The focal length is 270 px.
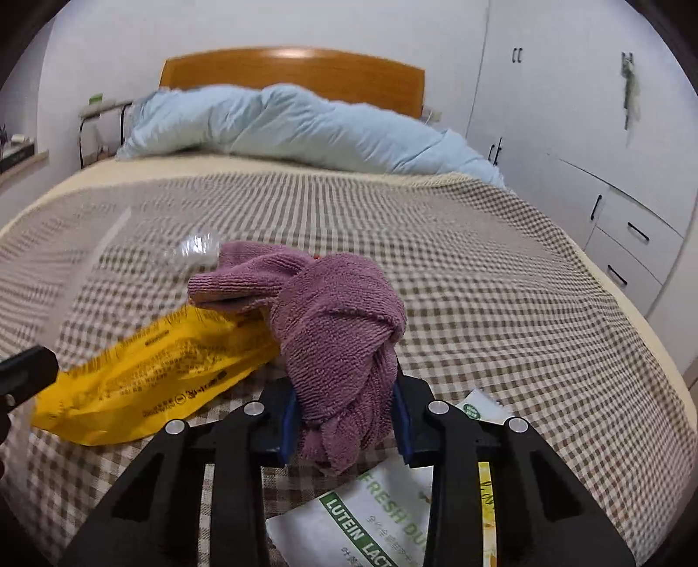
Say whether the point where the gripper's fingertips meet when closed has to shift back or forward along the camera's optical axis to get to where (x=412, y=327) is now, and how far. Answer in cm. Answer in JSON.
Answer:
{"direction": "forward", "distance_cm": 8.8}

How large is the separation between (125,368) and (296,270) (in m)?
0.12

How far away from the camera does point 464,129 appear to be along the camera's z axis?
5.381 feet

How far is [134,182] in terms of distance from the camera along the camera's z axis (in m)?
0.48

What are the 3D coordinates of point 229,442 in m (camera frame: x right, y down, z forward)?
(-0.033, 0.043, 0.061)

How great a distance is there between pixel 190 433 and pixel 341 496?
8.4 cm

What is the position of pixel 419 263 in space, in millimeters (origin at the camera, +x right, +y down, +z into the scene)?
(82, -29, 299)

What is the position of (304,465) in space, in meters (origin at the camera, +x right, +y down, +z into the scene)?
(-0.022, 0.092, 0.118)

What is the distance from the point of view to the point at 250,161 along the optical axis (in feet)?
2.19

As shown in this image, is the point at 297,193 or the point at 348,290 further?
the point at 297,193

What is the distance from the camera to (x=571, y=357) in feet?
0.68

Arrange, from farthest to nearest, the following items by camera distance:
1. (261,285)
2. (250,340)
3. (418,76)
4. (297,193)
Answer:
(418,76) → (297,193) → (250,340) → (261,285)

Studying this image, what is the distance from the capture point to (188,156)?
0.73 meters

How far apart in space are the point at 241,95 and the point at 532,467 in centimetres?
101.4

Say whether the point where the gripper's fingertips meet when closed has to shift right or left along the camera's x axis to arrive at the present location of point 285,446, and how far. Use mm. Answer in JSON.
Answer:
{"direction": "left", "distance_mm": 19}

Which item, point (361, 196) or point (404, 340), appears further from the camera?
point (361, 196)

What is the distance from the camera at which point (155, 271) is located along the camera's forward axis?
0.22 meters

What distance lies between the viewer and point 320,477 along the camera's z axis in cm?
11.4

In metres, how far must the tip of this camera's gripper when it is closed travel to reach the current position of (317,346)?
0.05

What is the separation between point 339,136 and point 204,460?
68.0 cm

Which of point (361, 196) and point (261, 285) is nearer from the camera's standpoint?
point (261, 285)

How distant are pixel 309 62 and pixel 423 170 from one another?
4.322 feet

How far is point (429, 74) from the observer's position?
4.481ft

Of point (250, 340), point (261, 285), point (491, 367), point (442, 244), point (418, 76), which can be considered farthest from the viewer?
point (418, 76)

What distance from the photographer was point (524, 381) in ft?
0.60

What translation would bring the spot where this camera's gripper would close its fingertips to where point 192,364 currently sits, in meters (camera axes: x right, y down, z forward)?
(-0.089, 0.006, 0.002)

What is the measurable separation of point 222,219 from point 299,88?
1.697 ft
